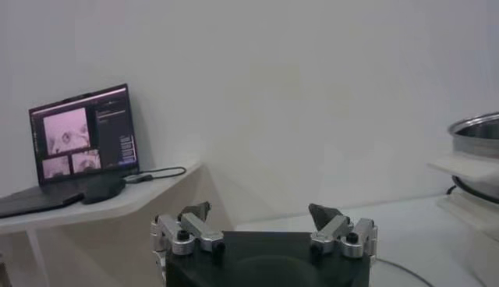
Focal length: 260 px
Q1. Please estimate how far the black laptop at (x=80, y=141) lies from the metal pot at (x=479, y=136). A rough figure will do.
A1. 91 cm

